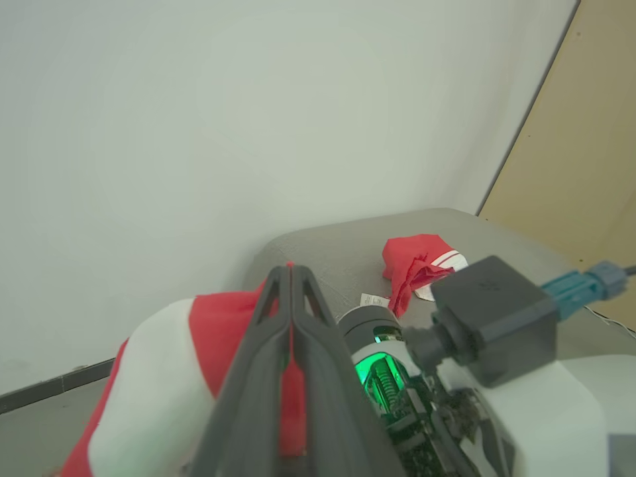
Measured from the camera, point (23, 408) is 54 cm away.
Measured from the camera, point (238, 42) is 51 cm away.
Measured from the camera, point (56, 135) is 40 cm away.
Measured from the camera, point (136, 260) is 58 cm away.
